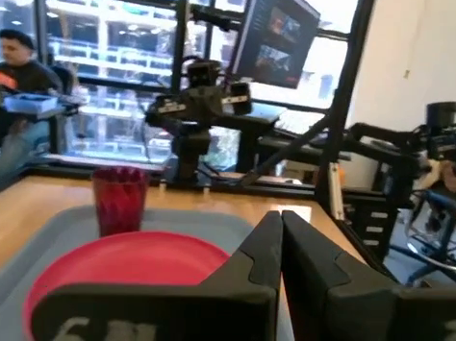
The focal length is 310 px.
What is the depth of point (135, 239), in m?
0.477
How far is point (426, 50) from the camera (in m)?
3.132
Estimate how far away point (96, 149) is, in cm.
328.3
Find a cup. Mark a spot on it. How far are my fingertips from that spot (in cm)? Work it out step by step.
Where the fingertips would meet: at (278, 225), depth ≈ 11.0 cm
Cup: at (119, 182), depth ≈ 52.9 cm
Ahead = object depth - fingertip depth = 52.9 - 11.0 = 41.9 cm
Right of the fingertips ≈ -23.2 cm
Down from the fingertips ≈ 0.0 cm
Total distance = √(ahead² + right² + down²) = √(41.9² + (-23.2)² + 0.0²) = 47.9 cm
